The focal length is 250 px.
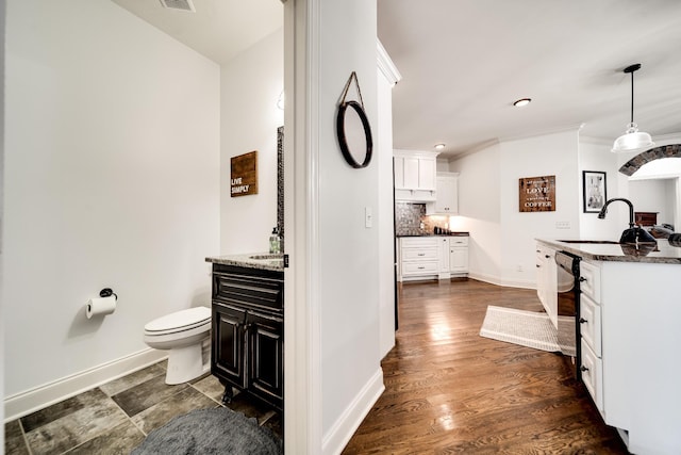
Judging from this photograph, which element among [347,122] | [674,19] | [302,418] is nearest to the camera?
[302,418]

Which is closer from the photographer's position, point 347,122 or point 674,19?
point 347,122

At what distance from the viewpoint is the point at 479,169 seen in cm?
496

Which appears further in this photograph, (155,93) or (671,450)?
(155,93)

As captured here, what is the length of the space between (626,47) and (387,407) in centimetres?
351

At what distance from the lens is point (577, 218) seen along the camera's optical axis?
13.1 feet

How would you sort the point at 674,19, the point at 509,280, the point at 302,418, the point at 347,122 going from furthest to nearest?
1. the point at 509,280
2. the point at 674,19
3. the point at 347,122
4. the point at 302,418

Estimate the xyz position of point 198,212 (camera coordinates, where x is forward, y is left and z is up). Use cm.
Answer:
(245, 137, 14)

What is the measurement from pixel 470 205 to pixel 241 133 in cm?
455

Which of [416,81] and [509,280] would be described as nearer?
[416,81]

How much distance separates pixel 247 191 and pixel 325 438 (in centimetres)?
195

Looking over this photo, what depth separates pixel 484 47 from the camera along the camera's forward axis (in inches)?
87.9

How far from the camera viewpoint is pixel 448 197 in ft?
17.7

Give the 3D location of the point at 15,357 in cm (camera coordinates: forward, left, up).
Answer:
(153, 196, -78)

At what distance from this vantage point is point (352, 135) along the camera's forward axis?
140cm

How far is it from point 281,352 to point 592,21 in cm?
320

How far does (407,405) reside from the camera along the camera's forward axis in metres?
1.53

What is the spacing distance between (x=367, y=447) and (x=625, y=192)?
20.3ft

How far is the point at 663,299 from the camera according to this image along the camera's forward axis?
1173 millimetres

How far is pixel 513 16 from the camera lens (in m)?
1.90

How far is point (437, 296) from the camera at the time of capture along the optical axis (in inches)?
152

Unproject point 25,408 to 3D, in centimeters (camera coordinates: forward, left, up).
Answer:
(153, 191, -109)

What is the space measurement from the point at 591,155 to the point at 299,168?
5810 millimetres
